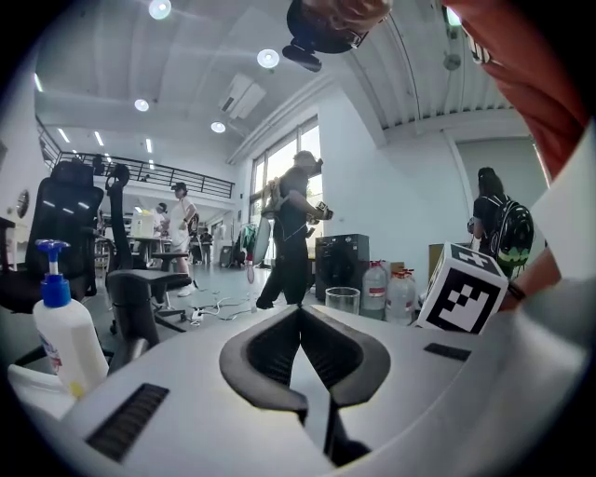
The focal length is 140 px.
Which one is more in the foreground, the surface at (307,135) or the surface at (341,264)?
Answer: the surface at (341,264)
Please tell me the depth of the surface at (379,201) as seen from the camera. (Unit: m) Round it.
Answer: 1.8 m
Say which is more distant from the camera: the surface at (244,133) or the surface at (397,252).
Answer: the surface at (244,133)
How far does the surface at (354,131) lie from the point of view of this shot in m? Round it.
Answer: 2.1 m
